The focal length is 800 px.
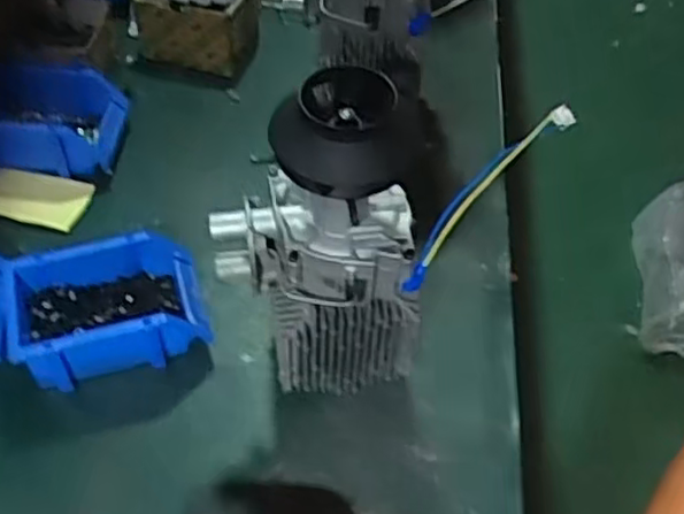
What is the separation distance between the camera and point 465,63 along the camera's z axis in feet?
4.125

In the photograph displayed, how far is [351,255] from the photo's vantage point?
23.97 inches

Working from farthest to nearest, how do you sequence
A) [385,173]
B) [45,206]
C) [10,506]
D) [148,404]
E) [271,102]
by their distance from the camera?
1. [271,102]
2. [45,206]
3. [148,404]
4. [10,506]
5. [385,173]

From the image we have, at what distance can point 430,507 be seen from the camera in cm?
71.9

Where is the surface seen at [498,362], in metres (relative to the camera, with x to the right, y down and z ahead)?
(0.160, 0.108, 0.833)

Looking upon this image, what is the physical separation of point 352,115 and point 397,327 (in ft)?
0.660

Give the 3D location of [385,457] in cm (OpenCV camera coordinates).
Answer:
(4.0, 18.2, 74.4)

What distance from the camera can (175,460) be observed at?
0.740 metres

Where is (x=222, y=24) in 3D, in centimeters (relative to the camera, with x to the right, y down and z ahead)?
(-15.4, -29.9, 102.2)

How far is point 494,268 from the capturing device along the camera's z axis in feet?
2.899

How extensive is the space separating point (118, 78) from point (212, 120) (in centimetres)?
16.6

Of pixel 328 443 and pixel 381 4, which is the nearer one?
pixel 328 443

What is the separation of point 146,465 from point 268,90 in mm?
514

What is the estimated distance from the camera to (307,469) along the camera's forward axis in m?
0.737

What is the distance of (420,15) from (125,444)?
536mm

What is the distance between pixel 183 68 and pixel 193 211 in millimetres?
241

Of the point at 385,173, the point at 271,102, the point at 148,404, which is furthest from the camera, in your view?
the point at 271,102

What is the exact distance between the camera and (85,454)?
0.750 meters

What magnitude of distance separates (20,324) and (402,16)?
0.506 meters

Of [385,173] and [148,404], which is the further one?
[148,404]

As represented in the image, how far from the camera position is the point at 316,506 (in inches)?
28.20

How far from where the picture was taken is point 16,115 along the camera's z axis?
3.291 ft
